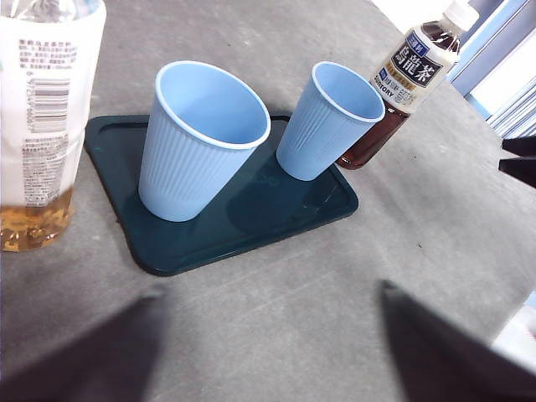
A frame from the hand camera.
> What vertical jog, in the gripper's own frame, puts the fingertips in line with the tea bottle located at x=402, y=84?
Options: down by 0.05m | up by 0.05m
up by 0.05m
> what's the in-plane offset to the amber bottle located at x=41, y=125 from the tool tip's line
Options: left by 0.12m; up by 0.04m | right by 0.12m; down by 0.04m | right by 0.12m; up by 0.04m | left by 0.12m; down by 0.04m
left by 0.12m; up by 0.04m
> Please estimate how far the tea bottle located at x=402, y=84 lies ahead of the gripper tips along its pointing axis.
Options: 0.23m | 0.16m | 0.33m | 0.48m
0.33m
